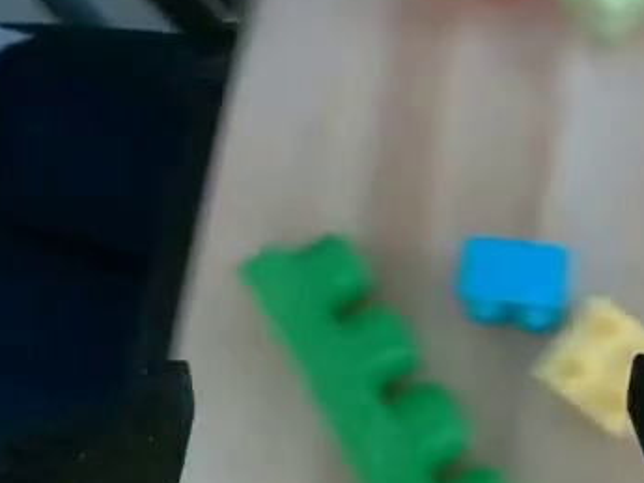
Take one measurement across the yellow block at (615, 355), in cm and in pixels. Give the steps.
True size ≈ 3.3 cm
Edge pixels: (575, 409), (640, 323)
Apparent size = sqrt((640 - 575)^2 + (409 - 323)^2) = 108 px
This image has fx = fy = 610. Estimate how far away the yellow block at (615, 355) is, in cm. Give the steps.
Distance from the camera = focal length * true size / apparent size = 610 * 3.3 / 108 = 18.6 cm
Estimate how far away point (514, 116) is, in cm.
23.0
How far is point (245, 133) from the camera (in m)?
0.261
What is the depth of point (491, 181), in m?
0.227
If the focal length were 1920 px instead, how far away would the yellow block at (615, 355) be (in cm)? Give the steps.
Distance from the camera = focal length * true size / apparent size = 1920 * 3.3 / 108 = 58.7 cm
